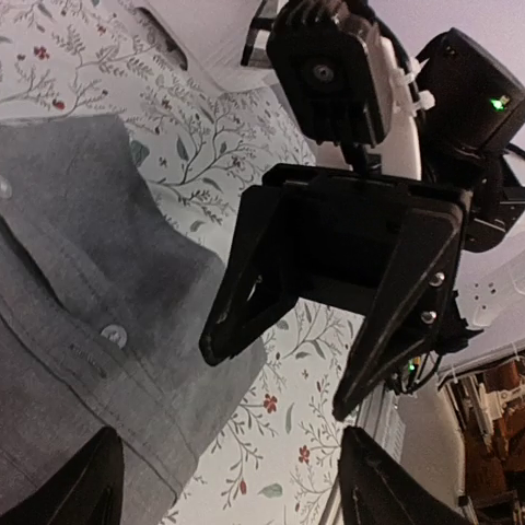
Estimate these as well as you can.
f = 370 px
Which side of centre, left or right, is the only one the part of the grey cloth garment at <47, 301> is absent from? right
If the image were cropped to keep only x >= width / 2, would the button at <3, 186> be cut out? yes
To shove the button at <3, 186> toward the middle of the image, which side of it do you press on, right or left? left
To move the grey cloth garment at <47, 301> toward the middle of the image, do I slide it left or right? right
